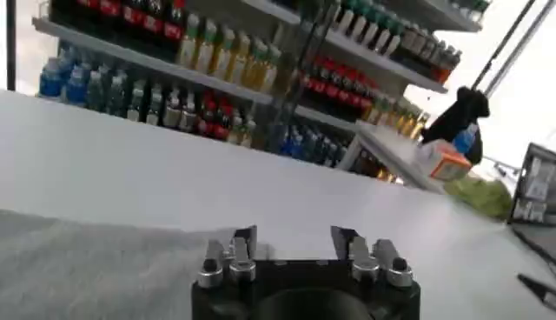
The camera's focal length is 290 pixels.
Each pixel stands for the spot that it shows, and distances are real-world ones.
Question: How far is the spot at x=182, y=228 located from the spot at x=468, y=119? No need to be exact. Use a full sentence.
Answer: The Euclidean distance from the spot at x=182, y=228 to the spot at x=468, y=119 measures 154 cm.

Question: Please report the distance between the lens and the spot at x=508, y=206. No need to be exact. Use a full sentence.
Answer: Seen from the camera, the spot at x=508, y=206 lies at a depth of 88 cm.

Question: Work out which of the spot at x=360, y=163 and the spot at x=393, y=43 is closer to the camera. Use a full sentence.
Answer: Of the spot at x=360, y=163 and the spot at x=393, y=43, the camera is closer to the spot at x=393, y=43.

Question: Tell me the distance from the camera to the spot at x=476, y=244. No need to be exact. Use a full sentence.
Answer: The spot at x=476, y=244 sits 63 cm from the camera.

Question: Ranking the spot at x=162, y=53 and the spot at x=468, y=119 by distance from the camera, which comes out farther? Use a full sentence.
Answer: Seen from the camera, of the spot at x=162, y=53 and the spot at x=468, y=119 the further one is the spot at x=468, y=119.

